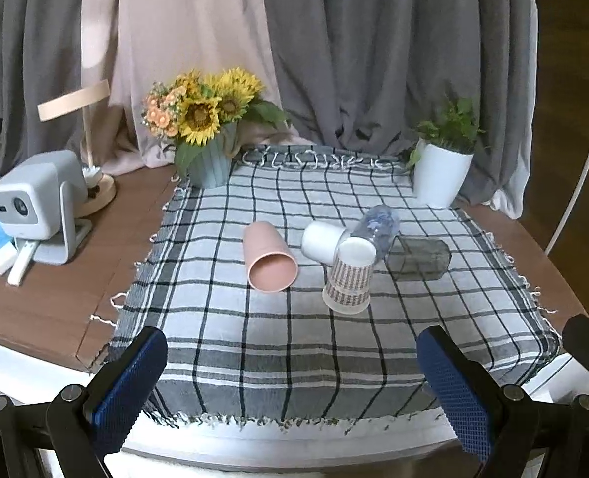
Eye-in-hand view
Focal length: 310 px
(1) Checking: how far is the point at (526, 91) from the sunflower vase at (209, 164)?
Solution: 802 mm.
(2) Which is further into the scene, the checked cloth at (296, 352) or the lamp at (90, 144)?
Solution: The lamp.
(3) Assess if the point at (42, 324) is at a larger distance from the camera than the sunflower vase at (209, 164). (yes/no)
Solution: No.
